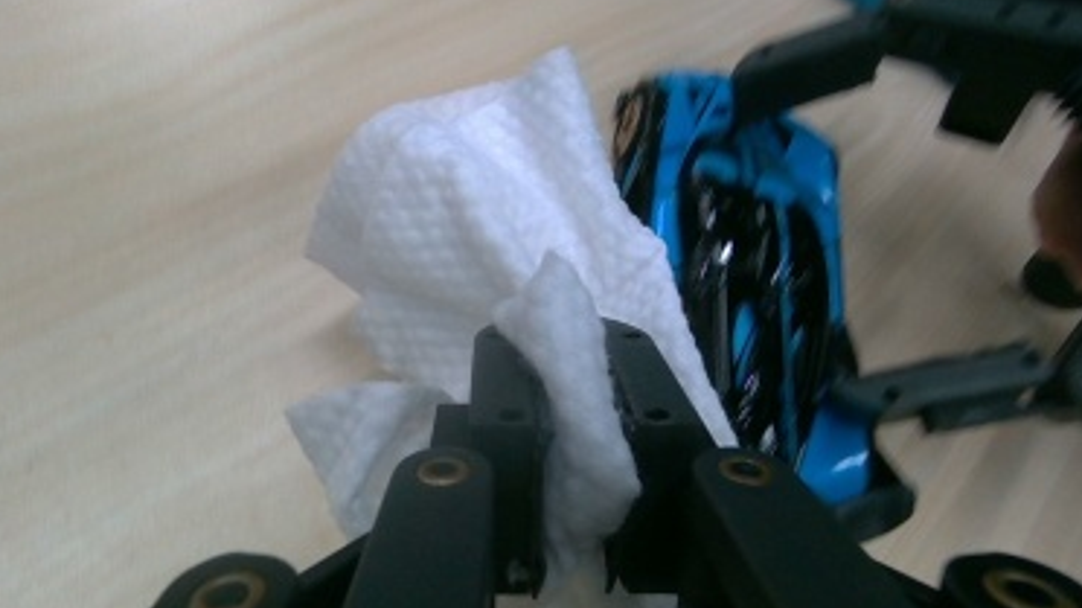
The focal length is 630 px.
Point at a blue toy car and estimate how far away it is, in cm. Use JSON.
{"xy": [731, 190], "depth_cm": 16.7}
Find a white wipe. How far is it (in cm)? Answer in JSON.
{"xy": [478, 231], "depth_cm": 9.4}
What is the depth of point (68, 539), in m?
0.12
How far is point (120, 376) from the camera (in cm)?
13.9
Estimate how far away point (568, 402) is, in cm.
7.5
